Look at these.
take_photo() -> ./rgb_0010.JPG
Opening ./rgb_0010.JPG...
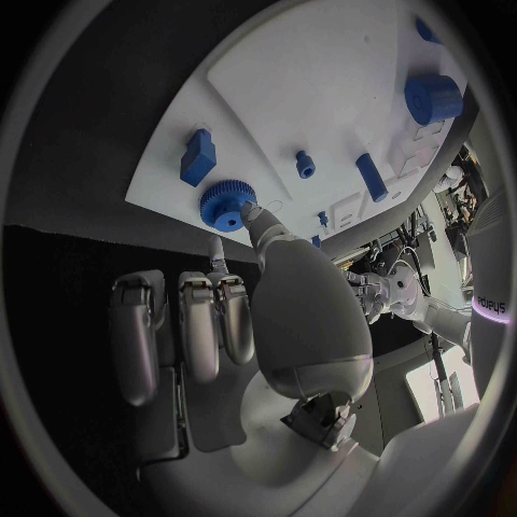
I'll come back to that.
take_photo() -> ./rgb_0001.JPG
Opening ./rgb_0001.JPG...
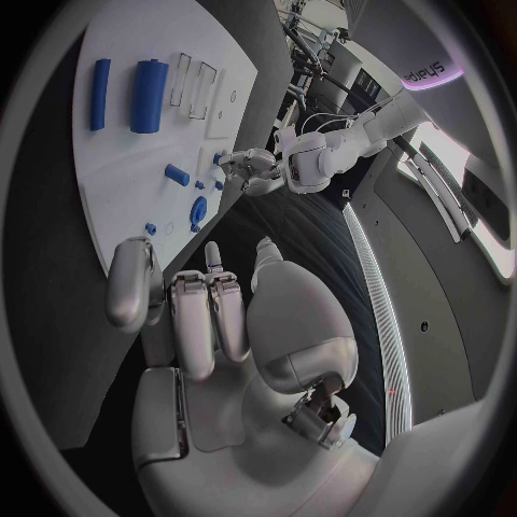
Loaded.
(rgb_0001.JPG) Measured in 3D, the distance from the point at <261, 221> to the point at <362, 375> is 49.8 inches.
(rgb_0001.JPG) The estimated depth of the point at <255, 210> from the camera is 48.0 inches.
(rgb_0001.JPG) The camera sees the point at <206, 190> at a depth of 13.7 inches.
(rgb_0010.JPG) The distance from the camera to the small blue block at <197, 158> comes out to 2.7 inches.
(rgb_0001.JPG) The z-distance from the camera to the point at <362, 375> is 30.3 inches.
